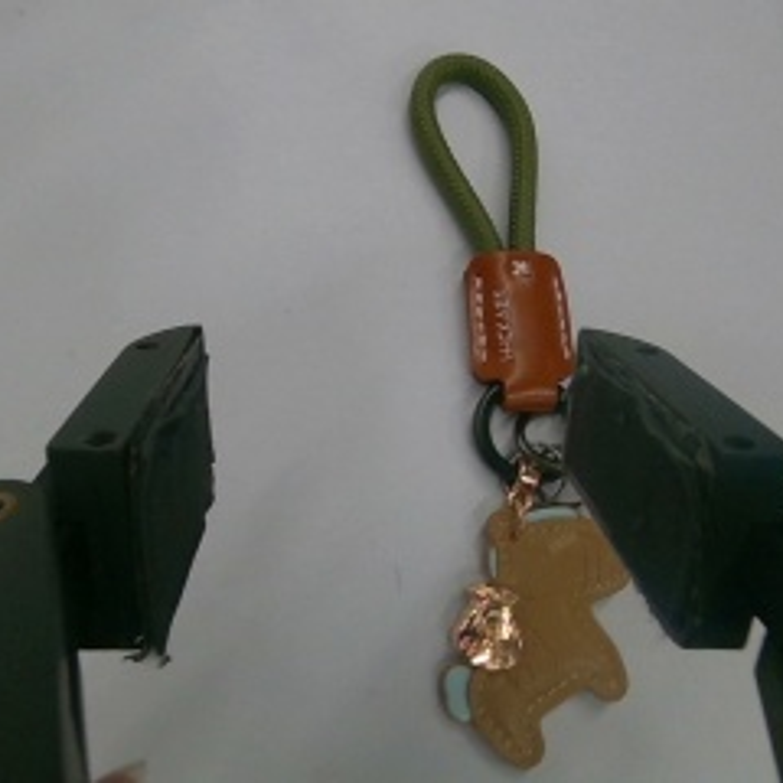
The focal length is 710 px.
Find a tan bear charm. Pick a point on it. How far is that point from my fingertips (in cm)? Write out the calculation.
Where the fingertips would meet: pixel (377, 361), depth: about 10.8 cm
Tan bear charm: pixel (549, 660), depth: about 16.2 cm
Forward = object depth - fingertip depth = 16.2 - 10.8 = 5.4 cm
Right of the fingertips: about 4.2 cm
Down from the fingertips: about 6.6 cm
Distance = sqrt(forward^2 + right^2 + down^2) = sqrt(5.4^2 + 4.2^2 + 6.6^2) = 9.5 cm
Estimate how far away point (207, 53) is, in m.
0.195
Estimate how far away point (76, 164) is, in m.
0.182
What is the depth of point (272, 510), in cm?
16.8
